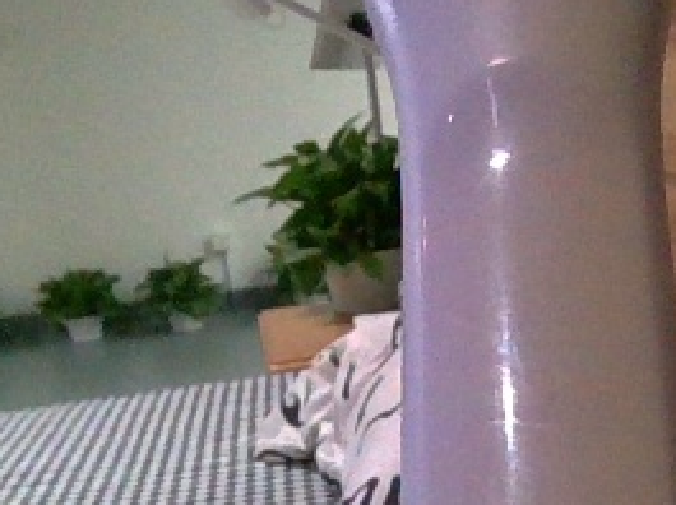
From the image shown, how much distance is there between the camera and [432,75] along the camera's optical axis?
9.5cm

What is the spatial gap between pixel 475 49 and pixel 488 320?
0.083 ft

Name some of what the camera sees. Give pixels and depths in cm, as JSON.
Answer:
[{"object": "pale pink brush handle", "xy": [554, 411], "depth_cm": 7.7}]

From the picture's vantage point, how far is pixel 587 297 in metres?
0.081

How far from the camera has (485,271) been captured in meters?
0.084

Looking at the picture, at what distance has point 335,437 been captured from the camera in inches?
45.92

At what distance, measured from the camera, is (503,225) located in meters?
0.085

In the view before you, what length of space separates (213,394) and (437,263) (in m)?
1.729

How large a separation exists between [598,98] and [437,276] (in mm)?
21

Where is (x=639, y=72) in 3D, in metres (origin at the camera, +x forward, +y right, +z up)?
(0.091, 0.027, 0.016)

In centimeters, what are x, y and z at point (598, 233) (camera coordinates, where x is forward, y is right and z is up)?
(8.4, 2.2, 0.2)

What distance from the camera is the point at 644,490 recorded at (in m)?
0.074

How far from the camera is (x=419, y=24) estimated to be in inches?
3.82

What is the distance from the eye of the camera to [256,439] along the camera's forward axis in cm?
147.5
